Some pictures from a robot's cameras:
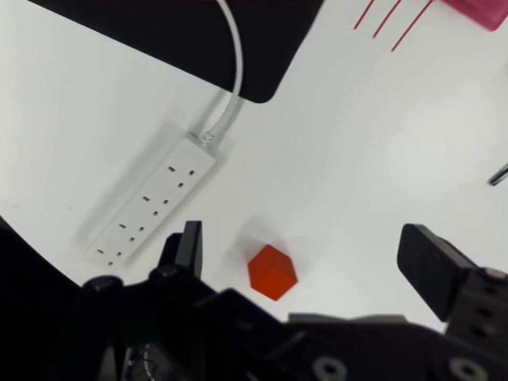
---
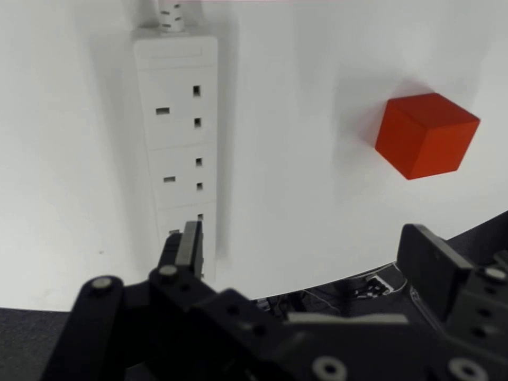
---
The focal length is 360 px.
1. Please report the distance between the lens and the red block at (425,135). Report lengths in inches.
10.7
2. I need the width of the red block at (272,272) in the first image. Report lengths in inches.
2.7
